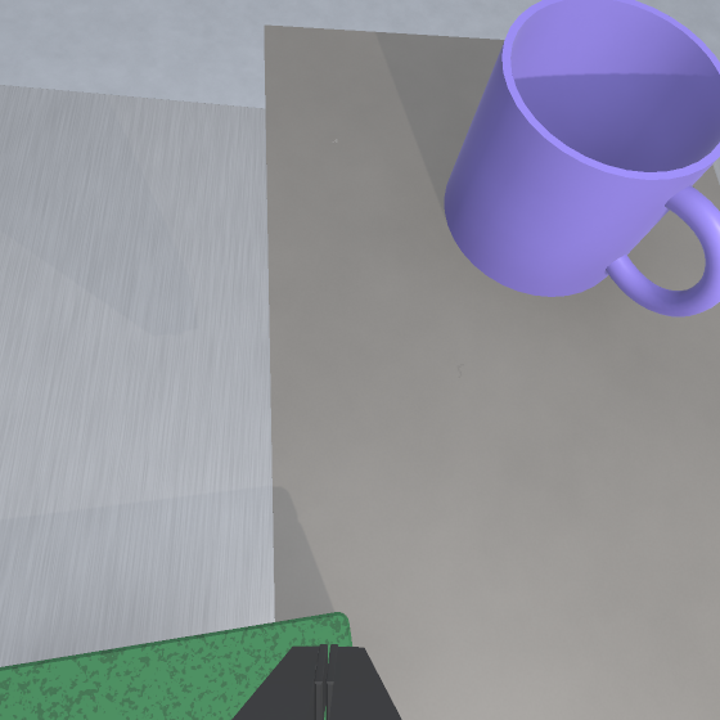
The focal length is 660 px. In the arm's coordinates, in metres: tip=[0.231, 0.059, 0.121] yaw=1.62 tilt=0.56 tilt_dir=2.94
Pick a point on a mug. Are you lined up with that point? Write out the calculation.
Mug: at (610, 113)
Going straight down, the gripper lands at: (315, 660)
Gap right in the picture ~ 0.118 m
Gap up in the picture ~ 0.213 m
Picture right, in the arm's axes = (cos(yaw), sin(yaw)) = (cos(1.62), sin(1.62)) = (-0.049, 0.999)
Picture up, in the arm's axes = (-sin(yaw), cos(yaw)) = (-0.999, -0.049)
Move = gap right * picture right + gap up * picture up = 0.118 * (-0.049, 0.999) + 0.213 * (-0.999, -0.049) = (-0.219, 0.107) m
New position = tip + move = (0.231, 0.059) + (-0.219, 0.107) = (0.012, 0.166) m
Length of the move = sqrt((-0.219)**2 + 0.107**2) = 0.244 m
Lined up (within 0.02 m)? 0.244 >= 0.02, so no
